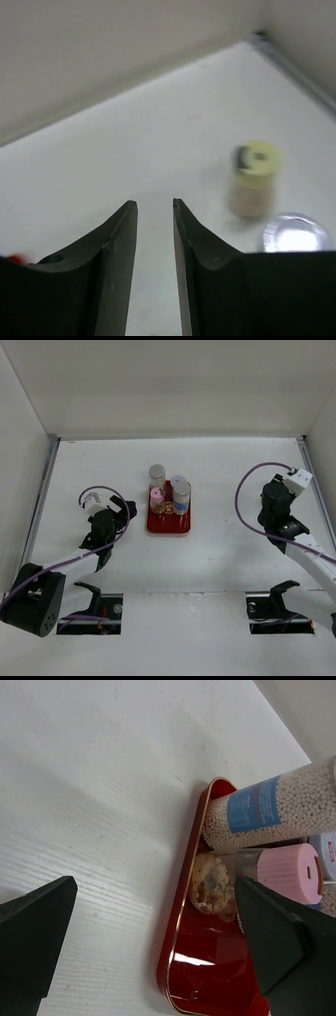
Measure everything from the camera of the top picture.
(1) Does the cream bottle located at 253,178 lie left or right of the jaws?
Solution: Relative to the end effector, the cream bottle located at 253,178 falls on the right.
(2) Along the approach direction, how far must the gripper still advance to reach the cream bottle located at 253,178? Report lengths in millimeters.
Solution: Counting only the direction the gripper points, the cream bottle located at 253,178 is ahead of the jaw tips by 106 millimeters.
